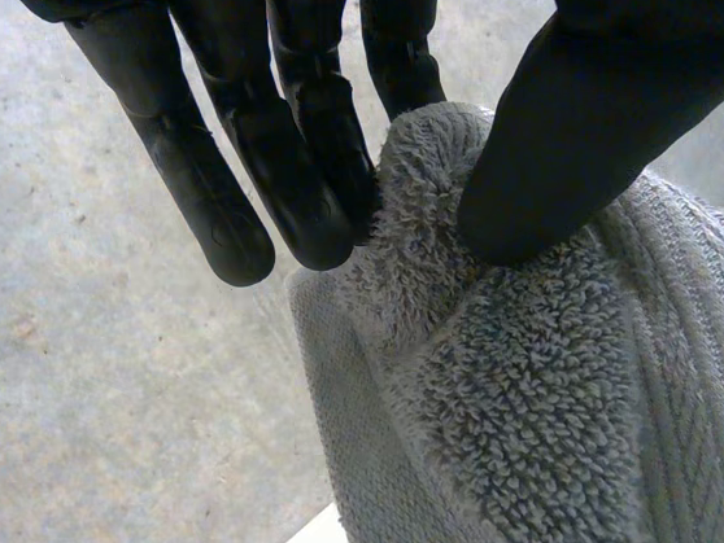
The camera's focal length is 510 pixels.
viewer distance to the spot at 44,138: 61.3 centimeters
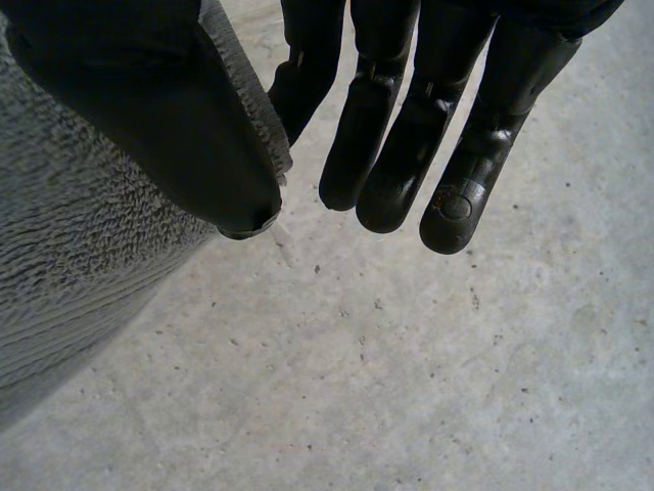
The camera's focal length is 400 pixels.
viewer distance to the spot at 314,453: 55.9 centimeters
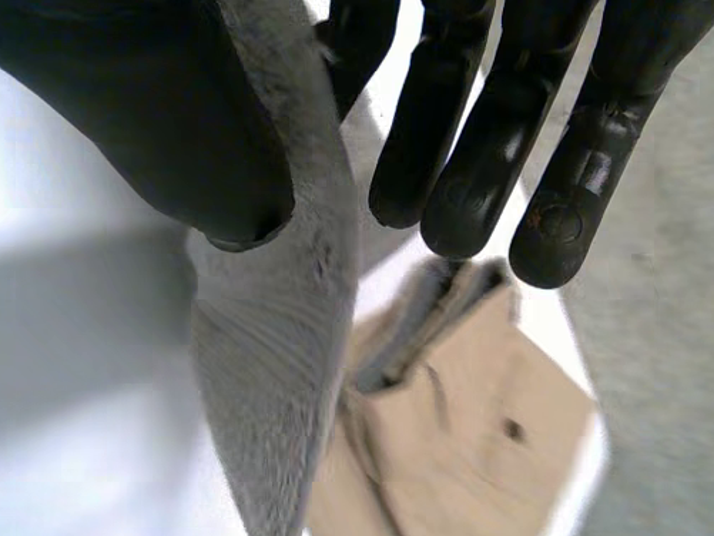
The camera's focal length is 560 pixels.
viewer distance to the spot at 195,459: 28.3 centimeters
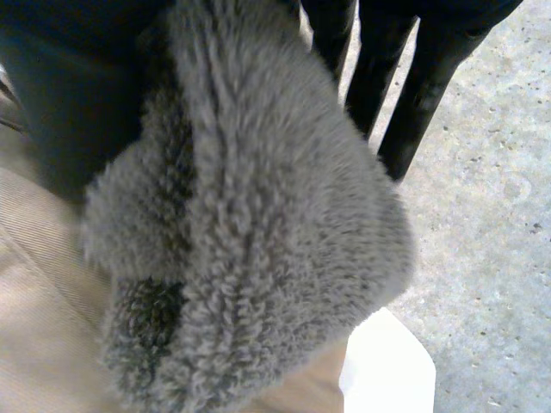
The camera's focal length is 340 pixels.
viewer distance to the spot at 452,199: 46.3 centimeters
